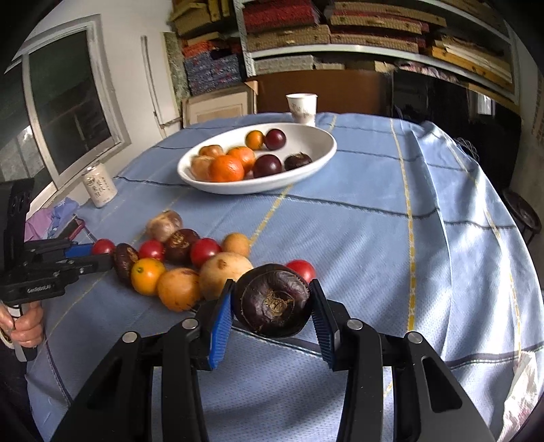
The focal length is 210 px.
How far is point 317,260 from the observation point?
0.182m

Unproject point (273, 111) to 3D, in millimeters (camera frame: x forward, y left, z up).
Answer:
(1223, 2, 799)

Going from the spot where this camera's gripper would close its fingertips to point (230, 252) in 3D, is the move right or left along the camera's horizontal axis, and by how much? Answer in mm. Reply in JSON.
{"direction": "left", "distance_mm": 35}

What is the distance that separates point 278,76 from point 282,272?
139.5 cm

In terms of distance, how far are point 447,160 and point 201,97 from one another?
5.338ft

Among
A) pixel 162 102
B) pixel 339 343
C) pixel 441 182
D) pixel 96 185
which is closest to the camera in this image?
pixel 339 343

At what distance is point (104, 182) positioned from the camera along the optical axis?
1.067 feet

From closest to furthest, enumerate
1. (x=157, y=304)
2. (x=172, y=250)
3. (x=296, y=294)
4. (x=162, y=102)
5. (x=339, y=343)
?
(x=339, y=343)
(x=296, y=294)
(x=157, y=304)
(x=172, y=250)
(x=162, y=102)

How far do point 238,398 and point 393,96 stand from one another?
1.307 meters

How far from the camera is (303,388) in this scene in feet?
0.345

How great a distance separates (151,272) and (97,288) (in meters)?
0.116

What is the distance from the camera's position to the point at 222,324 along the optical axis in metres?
0.081

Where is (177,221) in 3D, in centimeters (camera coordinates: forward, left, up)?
(21.8, 10.7, 1.2)

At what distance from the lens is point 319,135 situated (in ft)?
1.099

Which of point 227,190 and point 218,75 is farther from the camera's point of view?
point 218,75

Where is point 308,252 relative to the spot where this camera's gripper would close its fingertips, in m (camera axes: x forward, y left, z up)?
(0.061, -0.031, 0.018)

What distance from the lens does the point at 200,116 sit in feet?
4.429

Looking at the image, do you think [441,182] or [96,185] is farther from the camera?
[96,185]

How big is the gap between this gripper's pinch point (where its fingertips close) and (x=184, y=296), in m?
0.075

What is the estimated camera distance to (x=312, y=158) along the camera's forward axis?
0.319 m

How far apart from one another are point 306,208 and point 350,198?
0.187 ft

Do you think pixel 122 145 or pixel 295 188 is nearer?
pixel 295 188

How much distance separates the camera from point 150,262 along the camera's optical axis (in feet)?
0.538

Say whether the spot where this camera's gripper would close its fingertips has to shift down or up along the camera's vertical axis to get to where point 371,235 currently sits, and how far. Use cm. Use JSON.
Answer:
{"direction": "up", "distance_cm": 3.3}

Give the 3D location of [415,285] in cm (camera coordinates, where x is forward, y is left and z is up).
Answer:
(13.9, -11.7, -4.4)

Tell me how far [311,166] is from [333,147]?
69mm

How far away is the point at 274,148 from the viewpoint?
0.350 meters
